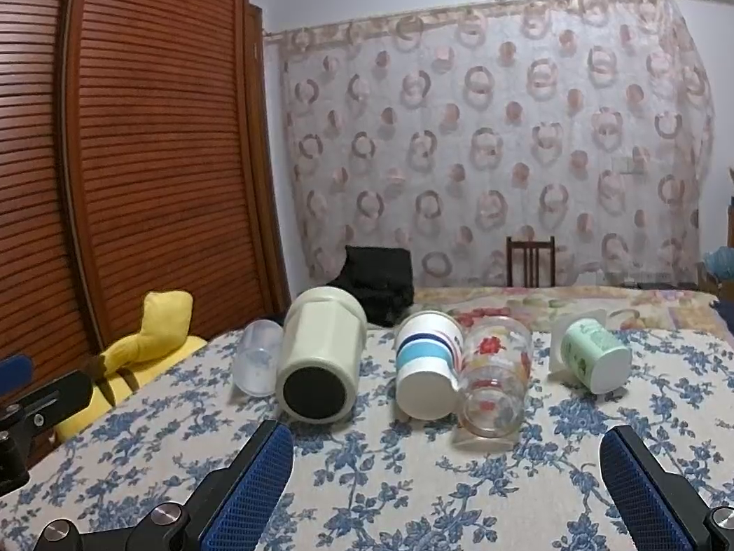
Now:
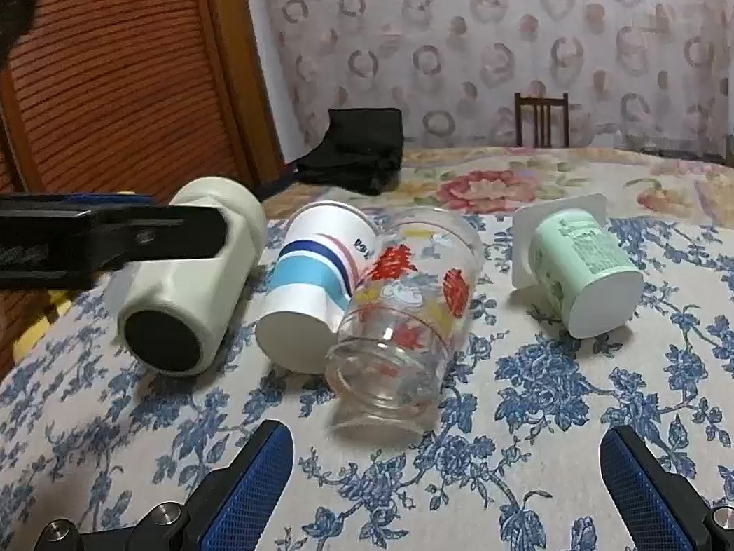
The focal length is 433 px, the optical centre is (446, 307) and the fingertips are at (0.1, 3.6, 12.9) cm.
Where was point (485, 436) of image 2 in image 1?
[550, 442]
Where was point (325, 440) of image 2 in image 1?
[450, 451]
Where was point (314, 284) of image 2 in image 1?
[440, 358]
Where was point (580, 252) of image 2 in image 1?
[594, 340]
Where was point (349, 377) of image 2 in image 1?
[470, 410]
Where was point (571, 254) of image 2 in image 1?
[589, 342]
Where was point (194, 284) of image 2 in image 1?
[344, 353]
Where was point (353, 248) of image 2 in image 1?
[453, 341]
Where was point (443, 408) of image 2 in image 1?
[522, 431]
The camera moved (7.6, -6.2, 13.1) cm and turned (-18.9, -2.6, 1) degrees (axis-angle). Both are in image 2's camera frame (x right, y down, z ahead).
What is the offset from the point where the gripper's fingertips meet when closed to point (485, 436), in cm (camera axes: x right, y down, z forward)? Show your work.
In image 1: (550, 442)
Lens distortion: small
Without the rotation = (550, 442) rotated by (18.9, 2.6, -1) degrees = (567, 294)
Disparity in y = 294 - 436 = -142 px
Pixels from centre = 294 - 307 = -13 px
Depth = (focal length · move down - pixels from centre · move ahead) / disparity = (433 · (-6.2) - (-13) · 13.1) / (-142) = (-2684.6 - (-170.3)) / (-142) = -2514.3 / (-142) = 17.7 cm
Right of the camera = (x - centre x) · depth / focal length = (485 - 446) · 17.7 / 433 = 1.6 cm
Down from the camera = (y - centre y) · depth / focal length = (436 - 307) · 17.7 / 433 = 5.3 cm
From the fingertips = (right, down, depth) - fingertips = (1.6, 5.3, 17.7) - (0.1, 3.6, 12.9) = (1.5, 1.7, 4.8) cm
If I closed now, would that point be between the fingertips? no
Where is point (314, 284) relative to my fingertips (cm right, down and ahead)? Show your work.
In image 1: (440, 358)
Lens distortion: small
Without the rotation = (440, 358) rotated by (18.9, 2.6, -1) degrees = (460, 213)
Disparity in x = 460 - 314 = 146 px
Pixels from centre = 460 - 446 = 14 px
Depth = (focal length · move right - pixels from centre · move ahead) / disparity = (433 · 7.6 - 14 · 13.1) / 146 = (3290.8 - 183.4) / 146 = 3107.4 / 146 = 21.3 cm
Right of the camera ≈ -6.7 cm
Down from the camera ≈ -1.2 cm
From the fingertips = (right, down, depth) - fingertips = (-6.7, -1.2, 21.3) - (0.1, 3.6, 12.9) = (-6.8, -4.8, 8.4) cm
If I closed now, would that point be between the fingertips? no
